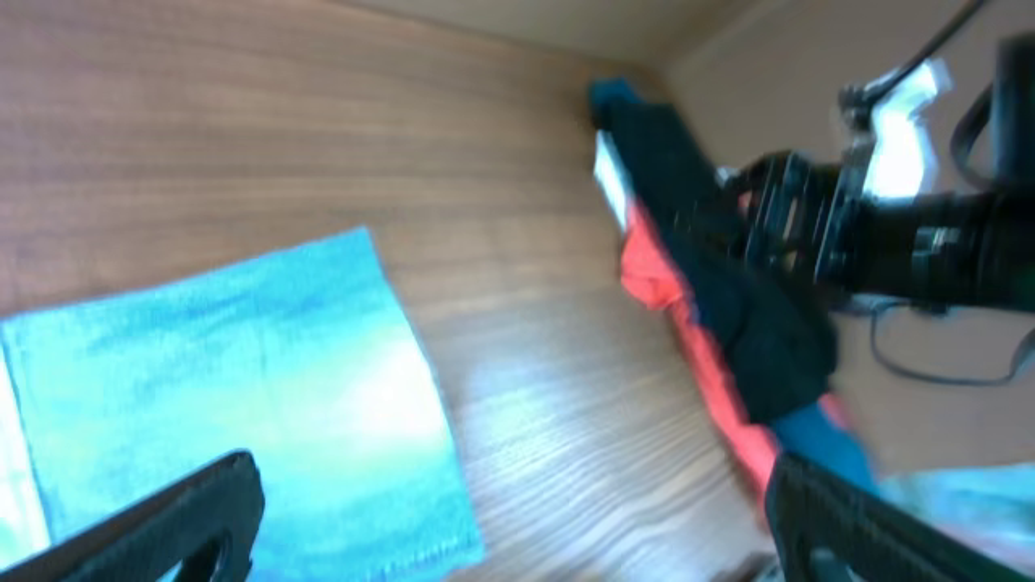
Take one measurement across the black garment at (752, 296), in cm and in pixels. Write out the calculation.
Physical size ≈ 47.2 cm
Edge pixels: (655, 106), (808, 405)
Apparent size = √((808 - 655)² + (405 - 106)²) = 336 px
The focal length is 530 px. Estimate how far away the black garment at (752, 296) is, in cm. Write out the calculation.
Depth = focal length × physical size / apparent size = 530 × 47.2 / 336 = 74.5 cm
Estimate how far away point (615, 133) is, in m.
0.74
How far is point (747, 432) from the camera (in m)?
0.63
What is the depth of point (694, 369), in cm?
62.6
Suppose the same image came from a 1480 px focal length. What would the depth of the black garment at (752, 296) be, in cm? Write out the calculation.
Depth = focal length × physical size / apparent size = 1480 × 47.2 / 336 = 207.9 cm
